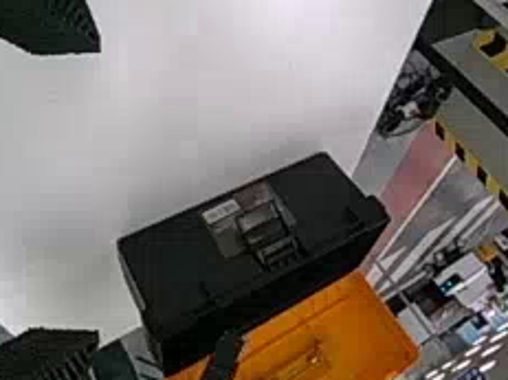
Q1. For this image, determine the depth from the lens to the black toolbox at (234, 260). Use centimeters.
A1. About 59.0 centimeters.

